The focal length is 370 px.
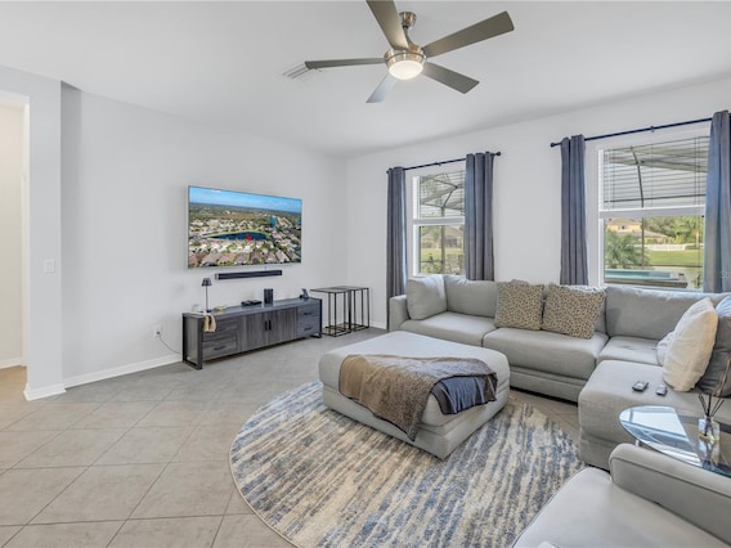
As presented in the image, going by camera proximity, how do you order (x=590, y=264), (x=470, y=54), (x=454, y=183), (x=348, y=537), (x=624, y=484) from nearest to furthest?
(x=624, y=484), (x=348, y=537), (x=470, y=54), (x=590, y=264), (x=454, y=183)

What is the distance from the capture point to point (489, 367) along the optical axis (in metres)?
2.73

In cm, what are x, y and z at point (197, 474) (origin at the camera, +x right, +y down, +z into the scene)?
(-97, 115, 210)

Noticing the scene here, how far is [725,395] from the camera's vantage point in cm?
212

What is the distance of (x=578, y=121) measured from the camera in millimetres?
4023

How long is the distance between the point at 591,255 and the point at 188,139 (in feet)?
15.2

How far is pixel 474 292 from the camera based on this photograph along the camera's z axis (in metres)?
4.38

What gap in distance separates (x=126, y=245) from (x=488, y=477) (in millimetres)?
3826

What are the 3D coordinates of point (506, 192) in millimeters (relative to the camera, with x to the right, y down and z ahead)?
(1703, -991, 4547)

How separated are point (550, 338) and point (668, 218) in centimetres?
180

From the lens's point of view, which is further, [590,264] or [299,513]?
[590,264]

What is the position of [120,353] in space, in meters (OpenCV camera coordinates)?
(-2.52, 0.81, 3.71)

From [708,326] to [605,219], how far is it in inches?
85.9

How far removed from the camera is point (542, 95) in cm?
360

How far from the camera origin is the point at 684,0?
2.26m

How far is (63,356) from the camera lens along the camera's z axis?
11.0ft

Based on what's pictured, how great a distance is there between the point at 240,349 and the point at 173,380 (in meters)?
0.81

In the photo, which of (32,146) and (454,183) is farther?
(454,183)

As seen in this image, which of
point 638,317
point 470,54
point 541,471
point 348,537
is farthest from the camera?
point 638,317

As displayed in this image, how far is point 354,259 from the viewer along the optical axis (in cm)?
611

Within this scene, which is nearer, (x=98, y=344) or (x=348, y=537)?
(x=348, y=537)

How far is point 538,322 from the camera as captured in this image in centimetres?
362

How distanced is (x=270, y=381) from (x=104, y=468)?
5.08 ft
